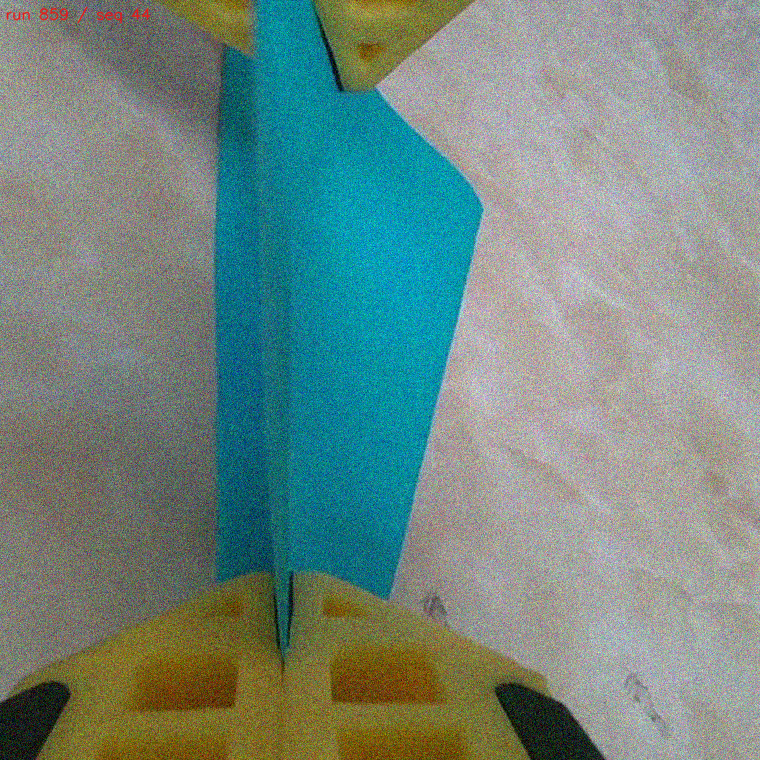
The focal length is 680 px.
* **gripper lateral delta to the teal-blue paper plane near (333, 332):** Right by 0.4 inches.
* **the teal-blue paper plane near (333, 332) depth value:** 5.6 inches.
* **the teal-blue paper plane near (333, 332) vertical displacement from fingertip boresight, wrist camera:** Up by 0.6 inches.
